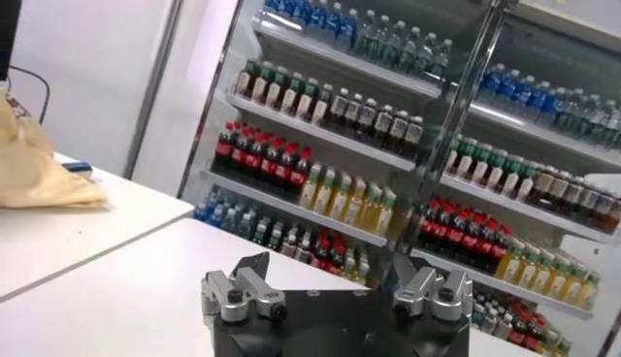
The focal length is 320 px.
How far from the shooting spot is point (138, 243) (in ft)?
1.585

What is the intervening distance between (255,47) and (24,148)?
1.299m

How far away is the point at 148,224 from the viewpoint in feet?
1.829

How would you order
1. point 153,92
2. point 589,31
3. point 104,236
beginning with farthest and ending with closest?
point 153,92
point 589,31
point 104,236

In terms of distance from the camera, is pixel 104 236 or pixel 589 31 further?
pixel 589 31

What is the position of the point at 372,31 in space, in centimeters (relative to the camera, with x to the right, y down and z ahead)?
(27.1, -69.6, 147.3)

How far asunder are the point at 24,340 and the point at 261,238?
4.020ft

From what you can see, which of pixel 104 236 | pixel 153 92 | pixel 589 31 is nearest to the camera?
pixel 104 236

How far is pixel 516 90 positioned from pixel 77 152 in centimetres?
262.7

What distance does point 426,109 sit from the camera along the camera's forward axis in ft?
5.018

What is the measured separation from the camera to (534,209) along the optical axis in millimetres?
1403

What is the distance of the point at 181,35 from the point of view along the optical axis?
6.617ft

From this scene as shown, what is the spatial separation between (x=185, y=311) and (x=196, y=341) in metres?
0.050

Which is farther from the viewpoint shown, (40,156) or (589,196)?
(589,196)

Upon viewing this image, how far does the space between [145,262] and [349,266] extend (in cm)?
114.5

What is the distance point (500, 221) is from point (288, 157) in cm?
122.9

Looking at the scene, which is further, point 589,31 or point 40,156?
point 589,31

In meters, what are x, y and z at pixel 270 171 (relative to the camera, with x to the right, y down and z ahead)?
(-0.199, -0.047, 1.456)

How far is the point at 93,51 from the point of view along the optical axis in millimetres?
2039

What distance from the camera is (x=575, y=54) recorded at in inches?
56.93

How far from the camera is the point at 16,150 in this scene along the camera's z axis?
0.467 meters

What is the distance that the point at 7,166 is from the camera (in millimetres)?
454

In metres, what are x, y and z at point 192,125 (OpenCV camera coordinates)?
(-0.798, -0.368, 2.089)
